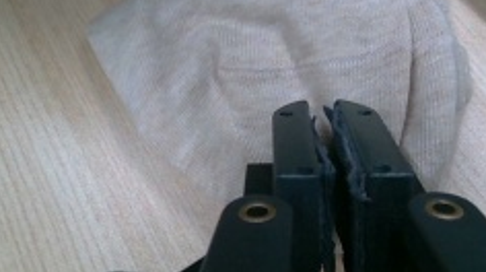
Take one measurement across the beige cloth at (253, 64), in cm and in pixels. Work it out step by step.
Physical span ≈ 8.5 cm
Opposite edges: (107, 72), (463, 54)
Span in the image = √((463 − 107)² + (72 − 54)²) = 356 px
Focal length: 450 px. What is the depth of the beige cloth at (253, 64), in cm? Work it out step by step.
Distance from the camera = focal length × physical span / span in the image = 450 × 8.5 / 356 = 10.7 cm
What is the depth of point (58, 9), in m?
0.146
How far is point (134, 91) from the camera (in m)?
0.106
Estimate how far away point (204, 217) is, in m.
0.118
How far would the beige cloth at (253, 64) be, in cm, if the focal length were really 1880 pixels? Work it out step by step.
Distance from the camera = focal length × physical span / span in the image = 1880 × 8.5 / 356 = 44.9 cm
